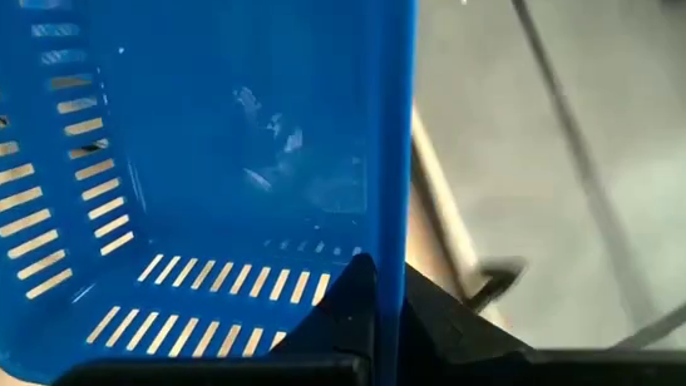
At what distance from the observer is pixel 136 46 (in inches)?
7.68

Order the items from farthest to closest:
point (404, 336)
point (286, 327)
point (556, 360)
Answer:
point (286, 327) → point (404, 336) → point (556, 360)

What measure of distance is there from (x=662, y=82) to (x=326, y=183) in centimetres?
229.0

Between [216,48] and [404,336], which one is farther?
[216,48]

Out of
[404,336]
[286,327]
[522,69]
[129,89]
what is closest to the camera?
[404,336]

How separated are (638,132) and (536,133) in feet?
1.86

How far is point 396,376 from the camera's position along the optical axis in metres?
0.08

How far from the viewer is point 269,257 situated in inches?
8.30

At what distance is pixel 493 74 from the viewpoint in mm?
1549

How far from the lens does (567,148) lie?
62.79 inches

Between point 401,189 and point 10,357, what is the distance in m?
0.17

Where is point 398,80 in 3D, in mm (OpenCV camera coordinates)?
(10, -19, 70)

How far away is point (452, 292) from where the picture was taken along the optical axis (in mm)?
502

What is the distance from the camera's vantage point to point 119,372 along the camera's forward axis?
0.114 ft

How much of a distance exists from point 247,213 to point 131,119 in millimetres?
76

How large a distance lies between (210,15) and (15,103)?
0.09m

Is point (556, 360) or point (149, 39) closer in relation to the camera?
point (556, 360)

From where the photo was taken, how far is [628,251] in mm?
1612

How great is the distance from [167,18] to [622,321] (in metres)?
1.91

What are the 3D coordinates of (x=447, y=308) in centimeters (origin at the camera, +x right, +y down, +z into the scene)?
(1.9, 2.1, 7.3)

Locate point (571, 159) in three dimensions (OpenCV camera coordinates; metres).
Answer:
(0.893, -0.130, 1.590)

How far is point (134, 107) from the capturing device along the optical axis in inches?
8.07

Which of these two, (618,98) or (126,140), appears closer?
(126,140)
